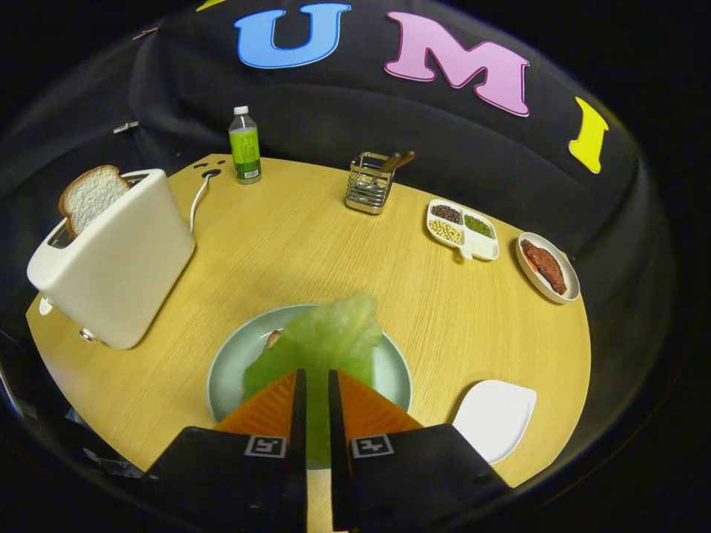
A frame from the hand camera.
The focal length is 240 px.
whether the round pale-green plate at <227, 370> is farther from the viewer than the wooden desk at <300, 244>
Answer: No
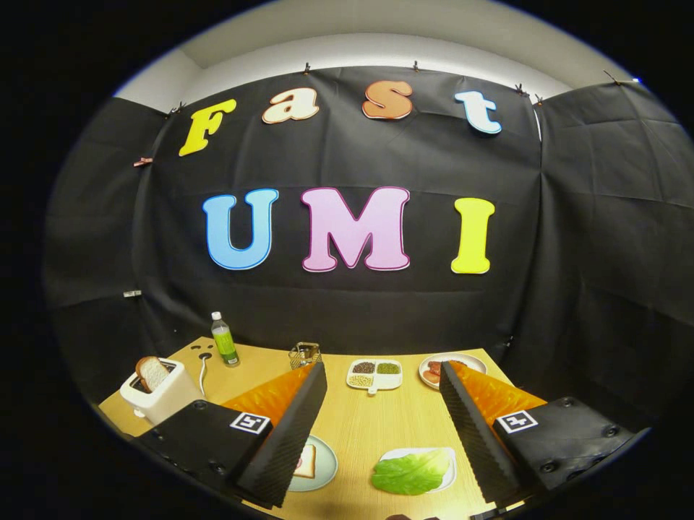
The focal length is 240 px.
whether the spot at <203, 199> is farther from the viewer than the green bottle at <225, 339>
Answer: Yes
